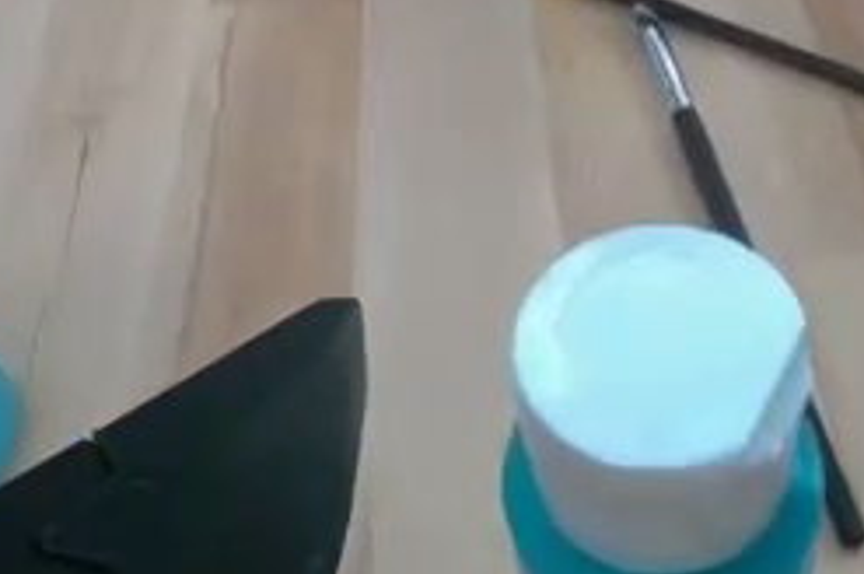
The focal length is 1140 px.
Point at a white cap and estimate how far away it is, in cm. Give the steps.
Pixel: (662, 383)
Edge pixels: (661, 229), (661, 572)
Size in pixels = 572 - 229 = 343 px
Actual size ~ 3.2 cm
Depth = focal length * actual size / size in pixels = 1140 * 3.2 / 343 = 10.6 cm
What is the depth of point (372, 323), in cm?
22.5
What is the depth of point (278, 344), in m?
0.094
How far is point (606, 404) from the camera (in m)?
0.098
